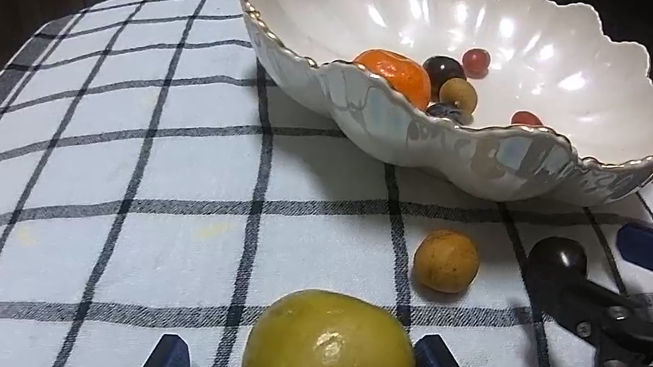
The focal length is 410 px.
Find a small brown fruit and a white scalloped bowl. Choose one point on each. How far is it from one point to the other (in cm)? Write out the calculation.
Small brown fruit: at (445, 262), depth ≈ 13.8 cm
White scalloped bowl: at (536, 156), depth ≈ 11.6 cm
Gap in the image plane ≈ 4.4 cm
Depth gap = 13.8 − 11.6 = 2.2 cm
Distance = √(gap in the image plane² + depth gap²) = √(4.4² + 2.2²) = 4.9 cm
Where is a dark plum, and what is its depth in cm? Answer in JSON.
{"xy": [557, 258], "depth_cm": 14.3}
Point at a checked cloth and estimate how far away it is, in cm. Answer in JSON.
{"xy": [93, 197], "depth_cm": 17.4}
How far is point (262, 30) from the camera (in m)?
0.148
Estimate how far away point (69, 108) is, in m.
0.216
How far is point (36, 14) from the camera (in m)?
0.655
